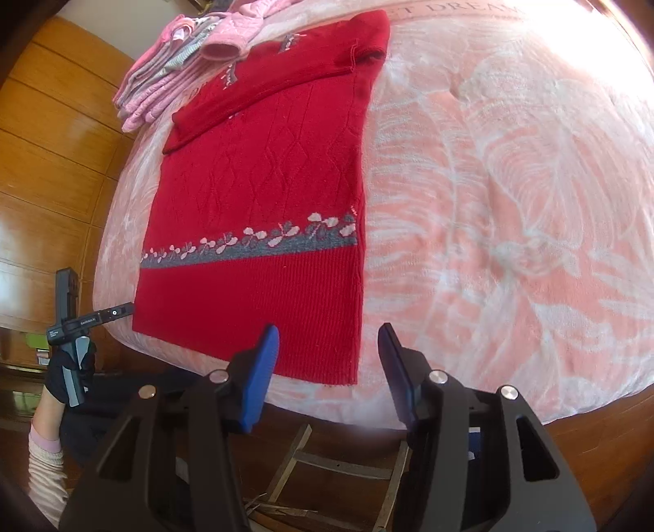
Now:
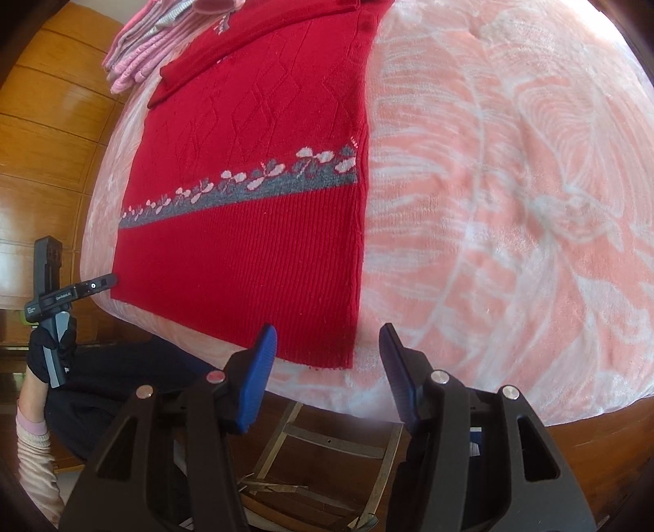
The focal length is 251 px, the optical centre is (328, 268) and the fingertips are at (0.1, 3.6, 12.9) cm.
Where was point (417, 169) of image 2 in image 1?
[403, 231]
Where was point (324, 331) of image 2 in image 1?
[335, 357]
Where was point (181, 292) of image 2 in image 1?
[210, 329]
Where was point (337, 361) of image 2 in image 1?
[346, 379]
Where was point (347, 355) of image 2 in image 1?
[353, 374]
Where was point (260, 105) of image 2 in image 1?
[274, 169]
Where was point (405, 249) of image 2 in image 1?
[394, 294]
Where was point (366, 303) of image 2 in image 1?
[366, 336]
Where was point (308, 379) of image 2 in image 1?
[323, 396]
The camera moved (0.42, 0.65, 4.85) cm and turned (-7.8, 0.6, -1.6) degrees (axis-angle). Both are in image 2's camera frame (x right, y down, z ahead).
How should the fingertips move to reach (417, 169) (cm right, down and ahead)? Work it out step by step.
Same point in image 1: (403, 231)
Lens distortion: too large to triangulate
Depth: about 13.6 cm
Right of the camera: about 5.4 cm
Down from the camera: about -5.9 cm
From the fingertips = (right, down, depth) - fingertips = (5.4, -5.9, 13.6) - (0.1, 3.6, 12.9) = (5.3, -9.5, 0.7) cm
Between the fingers? no
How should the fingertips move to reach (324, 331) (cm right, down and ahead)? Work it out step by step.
Same point in image 1: (335, 357)
Lens distortion: too large to triangulate
Depth: about 14.2 cm
Right of the camera = (x - centre x) * depth / focal length = (324 - 328) * 14.2 / 251 = -0.2 cm
Down from the camera = (y - centre y) * depth / focal length = (331 - 268) * 14.2 / 251 = 3.6 cm
From the fingertips = (right, down, depth) - fingertips = (-0.2, 3.6, 14.2) - (0.1, 3.6, 12.9) = (-0.3, 0.0, 1.3) cm
Between the fingers? maybe
